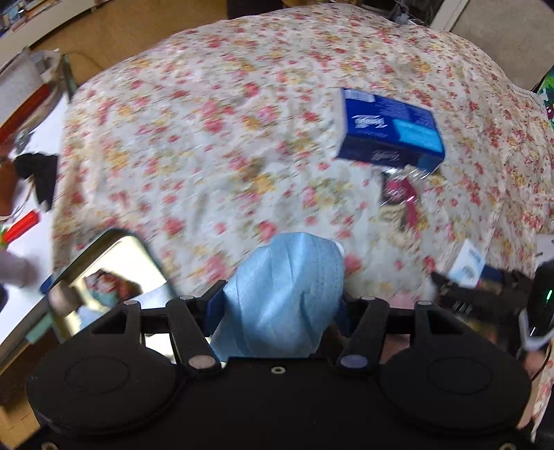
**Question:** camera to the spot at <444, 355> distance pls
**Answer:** 5.5 centimeters.

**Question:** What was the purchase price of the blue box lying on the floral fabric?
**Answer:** The photo cannot show that.

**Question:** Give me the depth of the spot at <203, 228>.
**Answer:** 28.1 centimeters.

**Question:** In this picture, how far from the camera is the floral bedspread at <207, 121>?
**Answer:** 31.8 centimeters.

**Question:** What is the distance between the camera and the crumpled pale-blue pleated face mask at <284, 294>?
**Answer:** 10.9 centimeters.

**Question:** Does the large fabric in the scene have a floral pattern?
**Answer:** Yes, it does.

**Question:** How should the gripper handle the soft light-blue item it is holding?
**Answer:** It should grip the item gently and lift it slowly so that the thin material does not tear.

